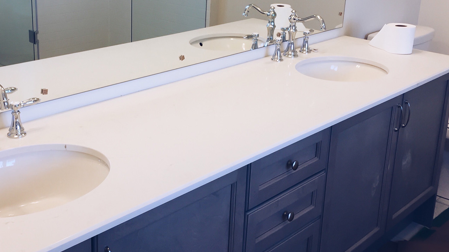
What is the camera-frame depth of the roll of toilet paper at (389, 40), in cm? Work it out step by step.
Opposite edges: (369, 42), (413, 42)
Physical size across the view ≈ 21.6 cm
Apparent size = 413 − 369 = 44 px
Focal length ≈ 530 px
Distance from the camera = focal length × physical size ÷ apparent size = 530 × 21.6 ÷ 44 = 260.2 cm
